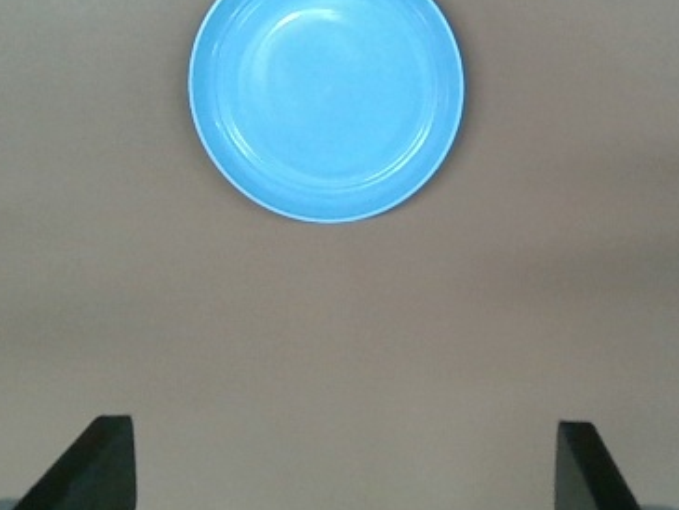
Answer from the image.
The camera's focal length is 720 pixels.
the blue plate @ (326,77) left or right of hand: Left
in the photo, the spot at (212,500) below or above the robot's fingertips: Below
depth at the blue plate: 21.2 inches
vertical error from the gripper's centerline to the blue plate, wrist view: 3.4 inches up
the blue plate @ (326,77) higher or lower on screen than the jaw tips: Higher
